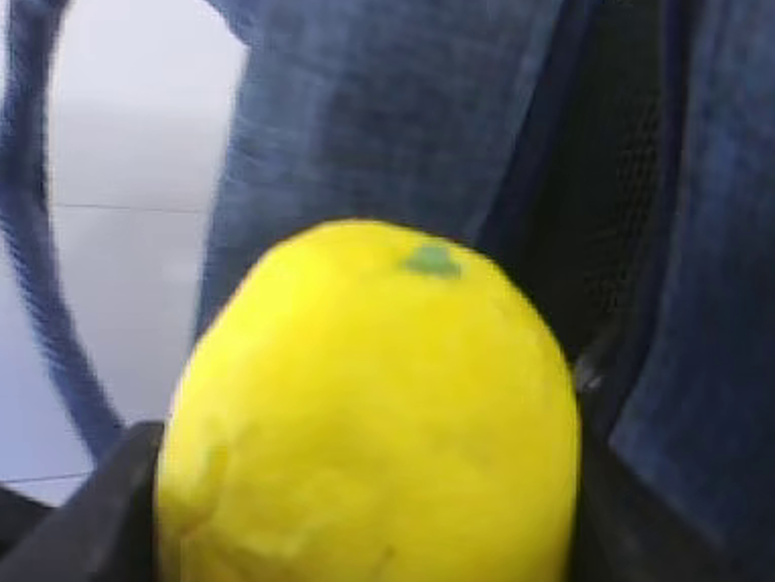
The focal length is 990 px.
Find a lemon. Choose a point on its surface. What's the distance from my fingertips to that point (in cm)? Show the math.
Where the fingertips would meet: at (351, 484), depth ≈ 12.1 cm
Lemon: at (364, 485), depth ≈ 9.1 cm
Ahead = object depth - fingertip depth = 9.1 - 12.1 = -3.0 cm
Right of the fingertips ≈ 0.1 cm
Down from the fingertips ≈ -0.6 cm
Straight-line distance = √(ahead² + right² + down²) = √((-3.0)² + 0.1² + (-0.6)²) = 3.1 cm
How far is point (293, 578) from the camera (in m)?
0.093
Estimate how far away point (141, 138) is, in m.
1.105
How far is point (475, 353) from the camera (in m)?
0.096
